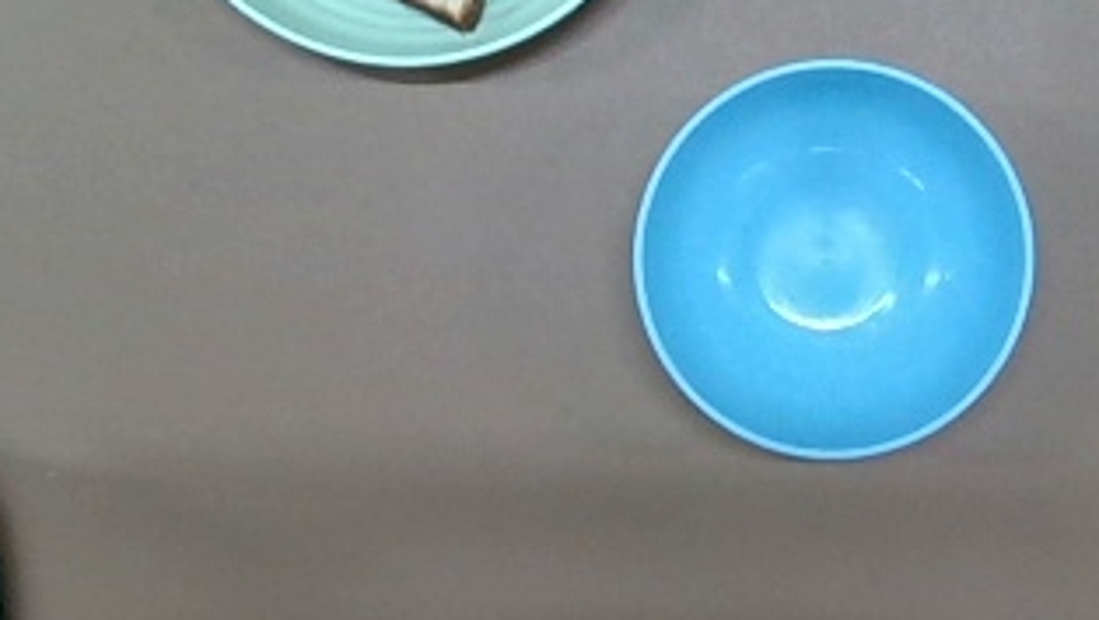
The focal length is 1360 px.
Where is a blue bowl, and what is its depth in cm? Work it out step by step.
Pixel: (838, 236)
Endpoints: (833, 61), (833, 457)
Size in the image = 457 - 61 = 396 px
Physical size ≈ 13.8 cm
Distance from the camera = focal length · physical size / size in the image = 1360 · 13.8 / 396 = 47.4 cm
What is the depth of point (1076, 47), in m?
0.501
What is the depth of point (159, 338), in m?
0.525
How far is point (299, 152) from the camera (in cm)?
51.5
